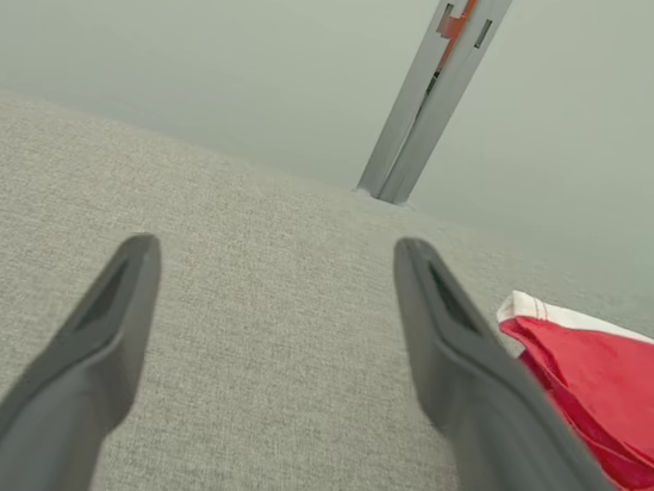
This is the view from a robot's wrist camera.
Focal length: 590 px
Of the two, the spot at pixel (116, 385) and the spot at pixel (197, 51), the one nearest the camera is the spot at pixel (116, 385).
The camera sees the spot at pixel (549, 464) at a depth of 6.9 centimeters.
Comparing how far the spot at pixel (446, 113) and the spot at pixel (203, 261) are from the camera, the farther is the spot at pixel (446, 113).
